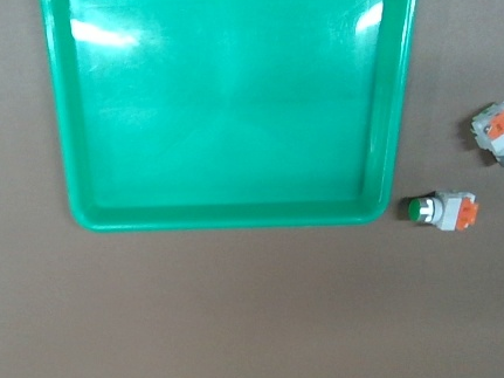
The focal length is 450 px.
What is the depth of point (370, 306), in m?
0.56
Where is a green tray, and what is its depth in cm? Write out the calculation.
Position in the image: (228, 98)
Edge pixels: (56, 100), (402, 100)
Size in the image = 402 - 56 = 346 px
Real size ≈ 33.5 cm
Distance = focal length * real size / size in the image = 450 * 33.5 / 346 = 43.6 cm
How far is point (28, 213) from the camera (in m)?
0.50
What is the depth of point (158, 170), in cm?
48.5
